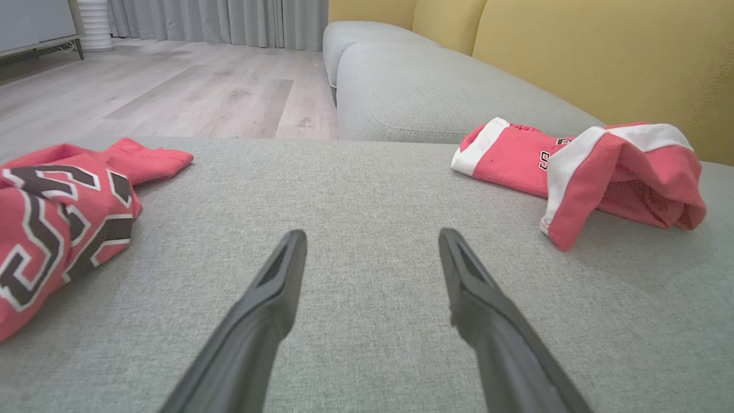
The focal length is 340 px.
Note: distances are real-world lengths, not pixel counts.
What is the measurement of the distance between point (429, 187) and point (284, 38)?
3.527 meters

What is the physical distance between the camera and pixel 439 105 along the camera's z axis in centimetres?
65.6

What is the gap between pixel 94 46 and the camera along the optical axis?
8.031 feet

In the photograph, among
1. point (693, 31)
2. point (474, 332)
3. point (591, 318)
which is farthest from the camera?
point (693, 31)

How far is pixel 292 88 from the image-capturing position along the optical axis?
6.643ft

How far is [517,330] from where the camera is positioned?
0.225ft

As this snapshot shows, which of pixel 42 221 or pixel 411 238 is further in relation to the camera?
pixel 411 238

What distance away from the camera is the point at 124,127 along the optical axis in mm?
1323

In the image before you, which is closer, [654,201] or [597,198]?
[597,198]

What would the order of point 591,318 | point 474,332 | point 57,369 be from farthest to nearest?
point 591,318 > point 57,369 > point 474,332

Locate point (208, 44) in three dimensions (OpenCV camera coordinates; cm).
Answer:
(-147.6, -151.6, 313.2)

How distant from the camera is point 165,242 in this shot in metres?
0.215

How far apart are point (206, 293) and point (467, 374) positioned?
142 millimetres

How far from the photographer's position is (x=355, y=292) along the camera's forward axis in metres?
0.191

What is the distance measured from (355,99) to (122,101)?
54.46 inches

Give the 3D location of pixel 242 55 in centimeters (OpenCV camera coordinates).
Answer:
(-104.8, -127.4, 283.3)

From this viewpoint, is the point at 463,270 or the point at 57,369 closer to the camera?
the point at 463,270

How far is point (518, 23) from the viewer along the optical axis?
3.869 ft

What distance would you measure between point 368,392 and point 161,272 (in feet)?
0.448

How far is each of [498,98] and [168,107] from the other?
1.493m

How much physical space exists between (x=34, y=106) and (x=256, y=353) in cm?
206.3

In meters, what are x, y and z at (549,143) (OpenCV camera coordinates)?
(0.187, -0.064, 0.339)

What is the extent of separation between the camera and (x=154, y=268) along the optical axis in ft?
0.643
